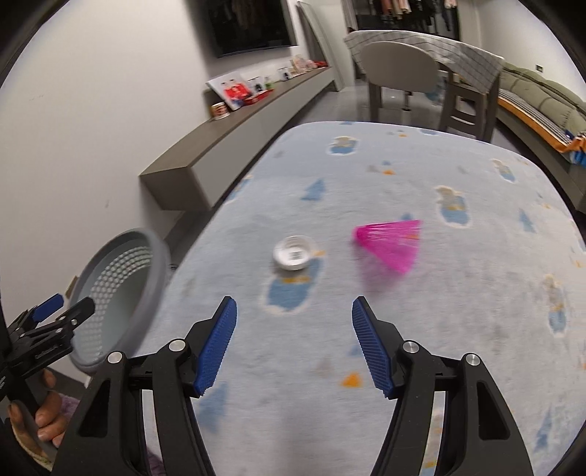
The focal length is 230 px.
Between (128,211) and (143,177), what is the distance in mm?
153

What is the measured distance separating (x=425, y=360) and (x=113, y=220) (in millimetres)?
962

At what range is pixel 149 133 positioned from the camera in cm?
72.3

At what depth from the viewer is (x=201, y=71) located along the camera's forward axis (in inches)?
33.87

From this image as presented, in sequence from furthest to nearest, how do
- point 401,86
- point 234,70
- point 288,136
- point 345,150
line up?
point 234,70, point 401,86, point 288,136, point 345,150

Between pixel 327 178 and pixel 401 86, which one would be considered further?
pixel 401 86

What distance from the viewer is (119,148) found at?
0.611 metres

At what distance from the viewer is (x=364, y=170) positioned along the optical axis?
1.100ft

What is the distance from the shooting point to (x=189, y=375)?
6.2 cm

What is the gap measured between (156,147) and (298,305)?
966 mm

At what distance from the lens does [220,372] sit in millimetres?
180

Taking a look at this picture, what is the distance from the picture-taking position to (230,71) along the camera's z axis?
1.057m

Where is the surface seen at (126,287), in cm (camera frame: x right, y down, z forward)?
(-36.1, 8.2, 38.3)

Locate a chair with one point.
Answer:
(403, 69)

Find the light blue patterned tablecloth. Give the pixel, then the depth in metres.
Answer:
(457,293), 0.182 metres

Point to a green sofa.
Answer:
(542,95)

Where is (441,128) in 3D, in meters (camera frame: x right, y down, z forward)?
(0.991, -0.819, 1.113)

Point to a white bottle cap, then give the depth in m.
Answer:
(294, 252), 0.250 m

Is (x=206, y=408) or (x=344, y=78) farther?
(x=344, y=78)

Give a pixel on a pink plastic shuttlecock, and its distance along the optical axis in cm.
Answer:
[392,243], 19.9 cm

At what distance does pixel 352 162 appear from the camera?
1.169 ft

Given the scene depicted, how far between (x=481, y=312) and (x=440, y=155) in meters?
0.315
